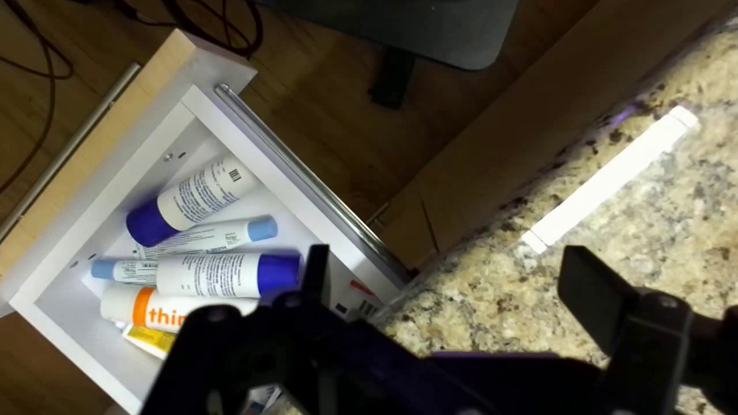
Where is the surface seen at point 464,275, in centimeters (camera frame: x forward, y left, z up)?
(24.5, -5.6, -3.8)

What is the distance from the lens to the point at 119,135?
0.293 metres

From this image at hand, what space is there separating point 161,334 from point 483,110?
2.989ft

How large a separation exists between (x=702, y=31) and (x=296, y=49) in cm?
97.4

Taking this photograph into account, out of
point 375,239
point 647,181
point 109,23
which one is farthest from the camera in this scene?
point 109,23

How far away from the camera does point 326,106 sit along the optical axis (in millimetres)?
1100

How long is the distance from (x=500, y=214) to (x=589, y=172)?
0.051 m

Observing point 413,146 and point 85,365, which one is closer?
point 85,365

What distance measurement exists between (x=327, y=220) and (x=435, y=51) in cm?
15.9

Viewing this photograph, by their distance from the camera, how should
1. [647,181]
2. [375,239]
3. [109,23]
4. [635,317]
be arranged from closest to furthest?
[635,317] < [647,181] < [375,239] < [109,23]

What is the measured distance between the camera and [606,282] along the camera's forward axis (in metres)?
0.130

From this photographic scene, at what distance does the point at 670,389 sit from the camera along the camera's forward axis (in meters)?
0.077

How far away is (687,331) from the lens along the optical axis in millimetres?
99

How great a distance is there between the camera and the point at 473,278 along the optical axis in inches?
9.65

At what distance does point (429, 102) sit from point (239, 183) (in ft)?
2.700

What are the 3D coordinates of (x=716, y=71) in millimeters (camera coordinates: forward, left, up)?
(211, -174, 69)

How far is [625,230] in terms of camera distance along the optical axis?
0.232 meters

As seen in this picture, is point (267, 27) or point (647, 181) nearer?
point (647, 181)

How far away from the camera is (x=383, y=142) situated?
1109 millimetres

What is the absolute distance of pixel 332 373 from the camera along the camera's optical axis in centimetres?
9.3

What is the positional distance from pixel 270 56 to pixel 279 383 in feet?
3.559

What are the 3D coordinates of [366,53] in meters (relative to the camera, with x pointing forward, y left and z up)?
(1.060, 0.004, 0.393)

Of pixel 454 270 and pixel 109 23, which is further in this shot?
pixel 109 23
